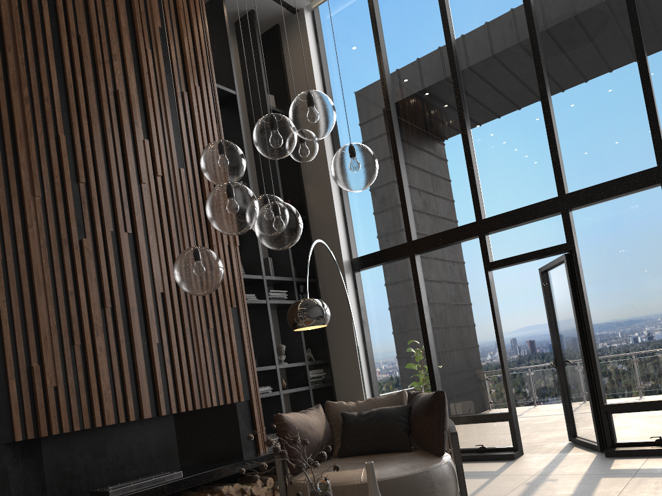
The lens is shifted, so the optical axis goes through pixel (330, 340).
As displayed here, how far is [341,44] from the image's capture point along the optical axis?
7.11 metres

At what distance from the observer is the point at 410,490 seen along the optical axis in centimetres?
393

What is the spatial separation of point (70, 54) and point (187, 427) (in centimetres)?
344

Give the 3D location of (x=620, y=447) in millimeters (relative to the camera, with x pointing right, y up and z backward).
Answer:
(2687, -1001, -5244)

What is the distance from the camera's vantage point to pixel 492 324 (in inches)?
239

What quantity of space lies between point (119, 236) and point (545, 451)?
470 centimetres

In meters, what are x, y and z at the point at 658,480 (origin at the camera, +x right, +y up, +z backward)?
(2.42, -1.04, -4.18)

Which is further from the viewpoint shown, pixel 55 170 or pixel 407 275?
pixel 407 275

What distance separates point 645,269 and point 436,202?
228 centimetres

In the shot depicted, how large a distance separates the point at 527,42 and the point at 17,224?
506 cm

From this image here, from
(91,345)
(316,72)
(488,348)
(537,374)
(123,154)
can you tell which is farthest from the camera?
(537,374)

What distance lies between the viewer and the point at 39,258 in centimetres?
427

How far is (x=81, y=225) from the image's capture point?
4.59m

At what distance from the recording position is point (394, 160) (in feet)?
21.7

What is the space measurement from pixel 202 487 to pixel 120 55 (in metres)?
4.01

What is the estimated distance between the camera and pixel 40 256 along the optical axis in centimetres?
428

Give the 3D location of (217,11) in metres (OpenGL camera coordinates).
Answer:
(-1.33, 3.86, -6.64)

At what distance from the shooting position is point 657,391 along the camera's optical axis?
16.9 ft

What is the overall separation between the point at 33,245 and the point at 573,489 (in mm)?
4453

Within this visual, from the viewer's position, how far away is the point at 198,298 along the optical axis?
5.40 meters

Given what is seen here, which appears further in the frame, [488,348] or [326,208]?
[326,208]

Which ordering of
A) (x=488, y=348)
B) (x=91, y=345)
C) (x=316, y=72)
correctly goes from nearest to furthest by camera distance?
(x=91, y=345) < (x=488, y=348) < (x=316, y=72)
